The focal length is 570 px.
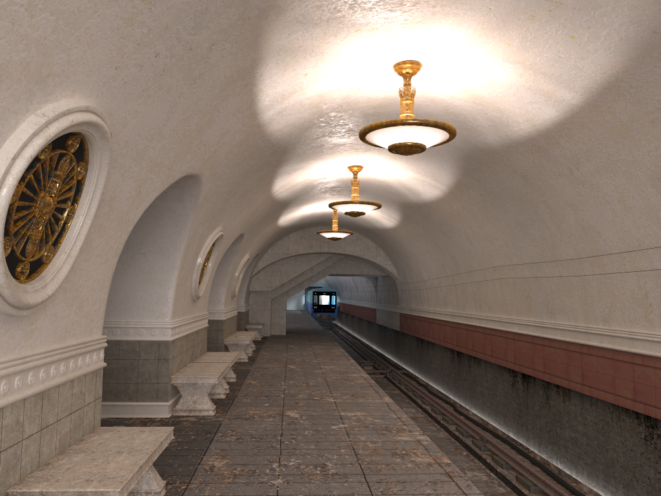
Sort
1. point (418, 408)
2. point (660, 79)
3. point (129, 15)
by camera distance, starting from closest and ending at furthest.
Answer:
point (129, 15) → point (660, 79) → point (418, 408)

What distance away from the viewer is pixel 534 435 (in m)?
9.66

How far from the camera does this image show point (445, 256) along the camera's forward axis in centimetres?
1373

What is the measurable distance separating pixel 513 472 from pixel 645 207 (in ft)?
15.2

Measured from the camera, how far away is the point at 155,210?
6.96 meters

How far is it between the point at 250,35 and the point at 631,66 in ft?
10.4

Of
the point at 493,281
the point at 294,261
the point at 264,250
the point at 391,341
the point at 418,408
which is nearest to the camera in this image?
the point at 493,281

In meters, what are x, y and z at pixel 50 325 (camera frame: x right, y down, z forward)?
(-1.79, 0.49, 3.65)

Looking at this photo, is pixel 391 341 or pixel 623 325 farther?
pixel 391 341

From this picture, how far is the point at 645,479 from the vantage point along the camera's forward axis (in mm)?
6631

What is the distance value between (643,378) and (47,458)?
241 inches

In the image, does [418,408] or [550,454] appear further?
[418,408]

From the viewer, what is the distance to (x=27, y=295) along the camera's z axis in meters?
3.12

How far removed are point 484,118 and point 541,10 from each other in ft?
8.06

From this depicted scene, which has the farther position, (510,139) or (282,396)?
(282,396)

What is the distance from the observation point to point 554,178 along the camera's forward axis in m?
7.24

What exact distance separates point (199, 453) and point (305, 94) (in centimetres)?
390

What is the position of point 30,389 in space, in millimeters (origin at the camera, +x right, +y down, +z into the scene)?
(-1786, 840, 3409)

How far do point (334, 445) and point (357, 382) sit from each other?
4.53m

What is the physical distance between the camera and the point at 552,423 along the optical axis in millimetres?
9002

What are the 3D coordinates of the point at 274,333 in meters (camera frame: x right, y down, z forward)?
(-2.20, 3.34, 22.33)

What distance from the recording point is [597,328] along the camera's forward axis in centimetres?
750

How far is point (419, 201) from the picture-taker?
40.1 feet
